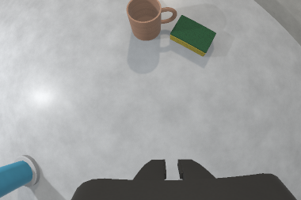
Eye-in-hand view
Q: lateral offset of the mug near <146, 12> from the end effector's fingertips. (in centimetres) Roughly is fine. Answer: left by 3
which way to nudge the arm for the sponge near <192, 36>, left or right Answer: right
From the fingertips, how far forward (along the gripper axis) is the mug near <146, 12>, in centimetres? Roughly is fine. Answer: 36
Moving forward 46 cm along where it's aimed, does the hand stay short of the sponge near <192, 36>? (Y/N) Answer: N.
